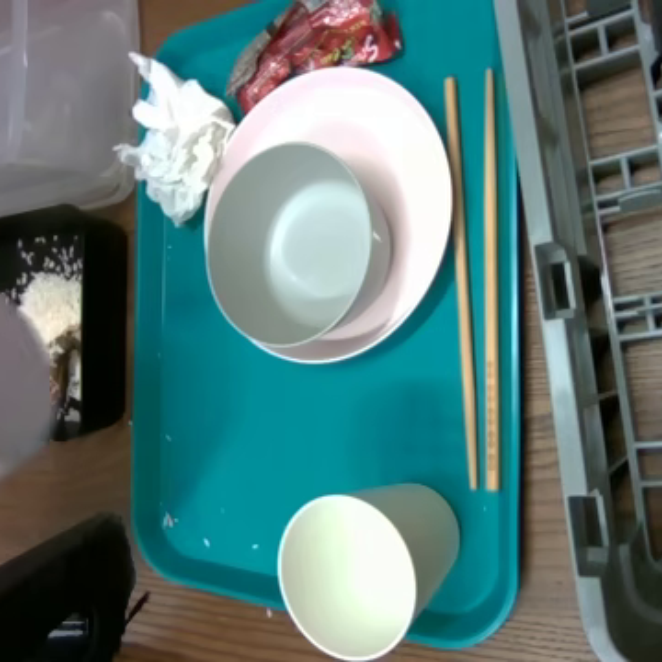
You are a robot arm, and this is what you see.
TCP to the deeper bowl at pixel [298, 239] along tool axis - 0.311 m
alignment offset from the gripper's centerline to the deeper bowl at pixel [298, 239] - left by 0.068 m, down by 0.040 m
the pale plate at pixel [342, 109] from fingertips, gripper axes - left by 0.037 m, up by 0.041 m, forward by 0.328 m
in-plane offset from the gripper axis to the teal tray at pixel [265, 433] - left by 0.093 m, down by 0.166 m
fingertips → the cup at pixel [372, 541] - 0.205 m
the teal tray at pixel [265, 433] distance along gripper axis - 0.272 m
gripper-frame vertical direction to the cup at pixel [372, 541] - down
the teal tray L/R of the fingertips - left
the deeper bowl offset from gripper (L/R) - left by 0.068 m
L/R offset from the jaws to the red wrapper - left by 0.043 m
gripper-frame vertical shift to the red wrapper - up by 0.084 m
